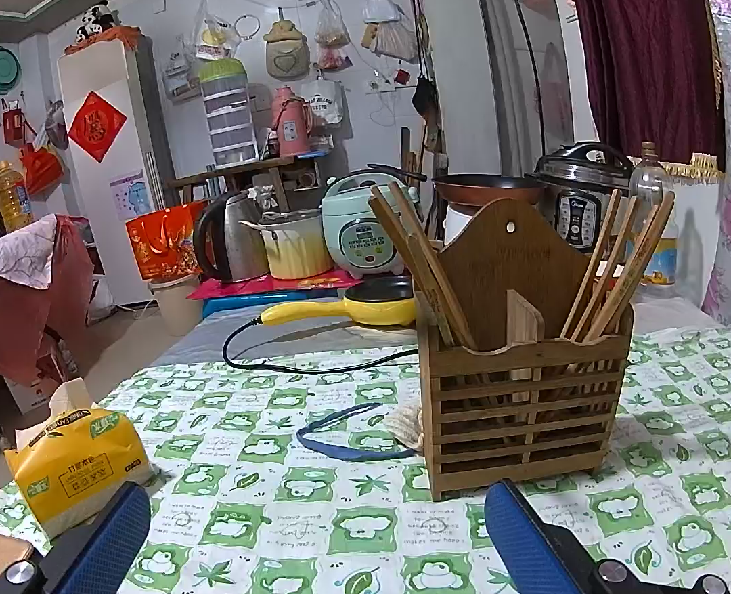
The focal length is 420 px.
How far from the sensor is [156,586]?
0.19 m

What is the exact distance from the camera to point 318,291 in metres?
0.91

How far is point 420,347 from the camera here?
274mm

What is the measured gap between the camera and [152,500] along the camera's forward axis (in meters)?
0.28

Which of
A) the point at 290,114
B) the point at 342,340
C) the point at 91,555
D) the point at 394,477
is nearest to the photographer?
the point at 91,555

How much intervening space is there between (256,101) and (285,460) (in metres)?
2.32

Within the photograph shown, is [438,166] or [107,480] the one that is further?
[438,166]

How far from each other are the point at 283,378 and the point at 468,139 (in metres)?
2.03

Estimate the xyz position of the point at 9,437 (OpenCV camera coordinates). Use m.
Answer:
(-1.436, 0.508, 1.156)

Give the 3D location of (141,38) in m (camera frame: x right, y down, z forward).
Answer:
(-1.270, -1.668, 1.927)

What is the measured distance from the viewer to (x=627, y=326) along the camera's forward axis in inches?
9.46

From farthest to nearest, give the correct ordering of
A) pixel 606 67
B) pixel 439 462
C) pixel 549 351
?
pixel 606 67
pixel 439 462
pixel 549 351

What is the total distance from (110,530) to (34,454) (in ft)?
0.85

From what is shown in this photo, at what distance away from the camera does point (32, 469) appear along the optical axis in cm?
21.8

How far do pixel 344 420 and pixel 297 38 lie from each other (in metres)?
2.36

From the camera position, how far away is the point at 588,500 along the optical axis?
0.24m

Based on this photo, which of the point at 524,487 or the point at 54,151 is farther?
the point at 54,151

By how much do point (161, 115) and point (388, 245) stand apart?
2.15 meters

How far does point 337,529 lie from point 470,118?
224.0 cm

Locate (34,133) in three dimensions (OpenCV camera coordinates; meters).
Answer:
(-2.194, -1.271, 2.054)

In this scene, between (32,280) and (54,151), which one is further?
(54,151)

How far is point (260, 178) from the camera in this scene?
2074 mm

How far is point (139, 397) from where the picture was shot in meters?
0.47
